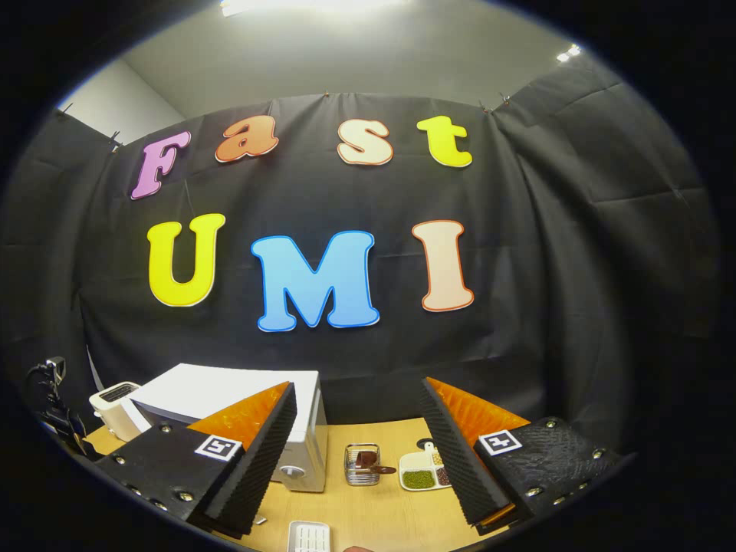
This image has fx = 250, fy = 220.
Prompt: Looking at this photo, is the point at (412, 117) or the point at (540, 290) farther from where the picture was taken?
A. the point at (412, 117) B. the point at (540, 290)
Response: A.

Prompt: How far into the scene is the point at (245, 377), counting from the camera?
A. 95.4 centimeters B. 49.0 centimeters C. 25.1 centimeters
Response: B.

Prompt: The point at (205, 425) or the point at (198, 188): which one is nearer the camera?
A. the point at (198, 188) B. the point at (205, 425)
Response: B.

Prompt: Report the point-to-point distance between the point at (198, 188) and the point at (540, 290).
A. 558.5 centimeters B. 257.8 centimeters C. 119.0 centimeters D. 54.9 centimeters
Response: C.

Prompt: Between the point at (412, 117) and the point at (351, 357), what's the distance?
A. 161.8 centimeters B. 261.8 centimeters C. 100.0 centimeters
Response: C.

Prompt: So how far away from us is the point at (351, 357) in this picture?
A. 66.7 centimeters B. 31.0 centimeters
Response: A.

